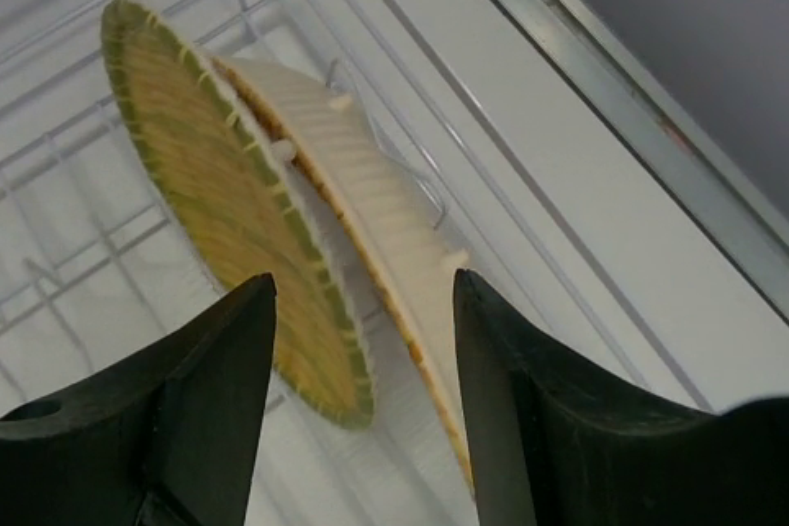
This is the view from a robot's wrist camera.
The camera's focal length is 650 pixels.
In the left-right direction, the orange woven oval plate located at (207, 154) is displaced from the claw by 7 cm to the left.
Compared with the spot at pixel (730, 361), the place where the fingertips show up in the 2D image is higher.
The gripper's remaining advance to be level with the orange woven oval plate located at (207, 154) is 10 cm.
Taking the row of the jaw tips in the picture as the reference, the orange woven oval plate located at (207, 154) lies above it.
